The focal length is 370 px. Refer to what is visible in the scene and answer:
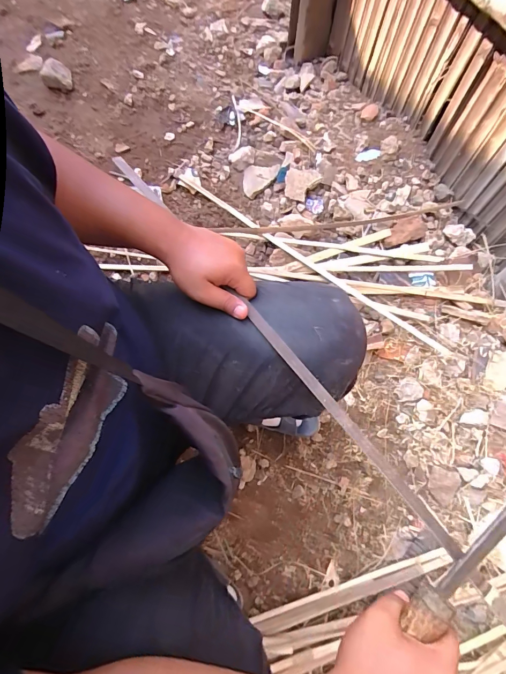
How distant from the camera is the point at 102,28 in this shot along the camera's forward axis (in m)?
1.288

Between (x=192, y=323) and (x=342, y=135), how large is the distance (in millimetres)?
845

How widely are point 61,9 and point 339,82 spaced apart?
1038 mm

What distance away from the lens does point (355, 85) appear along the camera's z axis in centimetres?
108.8

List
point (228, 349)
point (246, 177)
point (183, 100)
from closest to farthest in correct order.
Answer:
point (228, 349)
point (246, 177)
point (183, 100)

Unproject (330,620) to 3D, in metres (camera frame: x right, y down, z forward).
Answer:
(0.138, 0.500, 0.652)

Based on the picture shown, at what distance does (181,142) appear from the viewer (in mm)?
1092

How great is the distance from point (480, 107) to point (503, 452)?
742 millimetres

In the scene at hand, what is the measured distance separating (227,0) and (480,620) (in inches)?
75.36

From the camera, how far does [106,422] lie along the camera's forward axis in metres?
0.330

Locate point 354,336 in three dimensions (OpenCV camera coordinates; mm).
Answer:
(118, -1, 430)

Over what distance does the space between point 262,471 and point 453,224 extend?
76.9 cm

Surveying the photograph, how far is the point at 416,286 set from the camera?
869mm

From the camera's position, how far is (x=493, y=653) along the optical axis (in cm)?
60.9

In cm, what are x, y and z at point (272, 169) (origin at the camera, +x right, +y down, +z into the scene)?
(5.2, -46.1, 101.4)

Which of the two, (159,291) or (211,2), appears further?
(211,2)

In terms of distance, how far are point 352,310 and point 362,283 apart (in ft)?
1.503

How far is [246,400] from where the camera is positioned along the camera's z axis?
1.461ft

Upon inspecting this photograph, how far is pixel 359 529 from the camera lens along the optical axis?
736 millimetres

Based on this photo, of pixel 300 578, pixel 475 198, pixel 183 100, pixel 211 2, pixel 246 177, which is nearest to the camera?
pixel 300 578

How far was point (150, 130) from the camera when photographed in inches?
43.25

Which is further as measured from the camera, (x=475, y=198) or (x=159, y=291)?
(x=475, y=198)

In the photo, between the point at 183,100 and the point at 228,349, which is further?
the point at 183,100
